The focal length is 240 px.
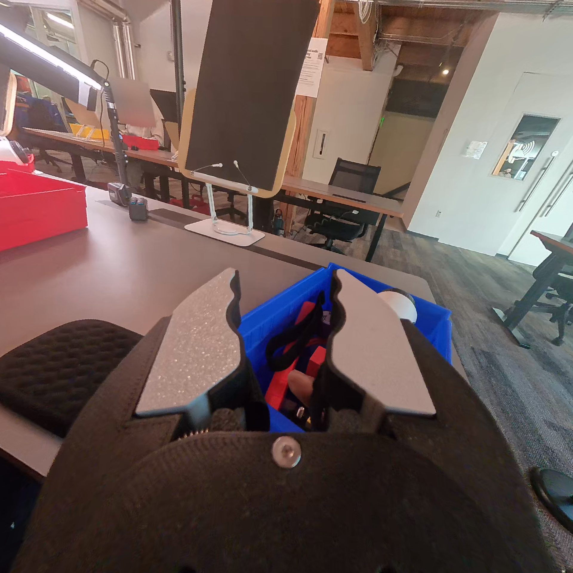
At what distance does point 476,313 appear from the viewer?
7.251ft

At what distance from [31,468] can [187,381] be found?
0.270 metres

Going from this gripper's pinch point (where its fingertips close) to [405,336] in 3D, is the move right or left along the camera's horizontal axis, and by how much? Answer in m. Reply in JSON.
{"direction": "right", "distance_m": 0.042}

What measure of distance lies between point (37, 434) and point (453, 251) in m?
4.873

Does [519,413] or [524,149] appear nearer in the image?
[519,413]

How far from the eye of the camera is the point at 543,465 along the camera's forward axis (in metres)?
1.073

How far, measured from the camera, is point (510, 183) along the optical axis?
12.110ft

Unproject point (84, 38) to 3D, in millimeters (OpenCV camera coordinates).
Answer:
(-3527, -4337, 4206)

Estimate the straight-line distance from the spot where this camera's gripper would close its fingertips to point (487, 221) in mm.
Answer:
5190

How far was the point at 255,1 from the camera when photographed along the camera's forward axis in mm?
593

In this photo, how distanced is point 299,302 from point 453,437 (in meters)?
0.328

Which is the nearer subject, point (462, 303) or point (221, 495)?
point (221, 495)

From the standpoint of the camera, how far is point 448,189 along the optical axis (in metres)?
4.015

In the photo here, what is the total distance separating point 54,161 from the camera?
386.8cm

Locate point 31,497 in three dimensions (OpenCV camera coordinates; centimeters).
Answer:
(-26.4, 21.9, 24.9)

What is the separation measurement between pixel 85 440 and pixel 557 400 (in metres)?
2.255

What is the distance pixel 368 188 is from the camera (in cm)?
238.0

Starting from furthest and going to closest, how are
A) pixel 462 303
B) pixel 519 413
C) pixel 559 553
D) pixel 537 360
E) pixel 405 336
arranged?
1. pixel 462 303
2. pixel 537 360
3. pixel 519 413
4. pixel 559 553
5. pixel 405 336

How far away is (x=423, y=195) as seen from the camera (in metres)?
4.178

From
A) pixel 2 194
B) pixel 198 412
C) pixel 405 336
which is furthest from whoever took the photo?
pixel 2 194

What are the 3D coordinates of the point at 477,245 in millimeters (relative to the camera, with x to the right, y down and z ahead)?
(3300, -716, 4163)

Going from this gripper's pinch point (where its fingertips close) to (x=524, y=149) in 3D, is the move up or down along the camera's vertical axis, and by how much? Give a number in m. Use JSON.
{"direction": "up", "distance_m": 1.977}

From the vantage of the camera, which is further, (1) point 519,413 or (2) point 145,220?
(1) point 519,413

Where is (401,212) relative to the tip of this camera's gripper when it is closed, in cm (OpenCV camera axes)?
(80.6, -51.2, 153.4)

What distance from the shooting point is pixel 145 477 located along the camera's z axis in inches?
1.80

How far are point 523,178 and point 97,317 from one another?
17.418 ft

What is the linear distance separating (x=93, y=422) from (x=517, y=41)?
5335 millimetres
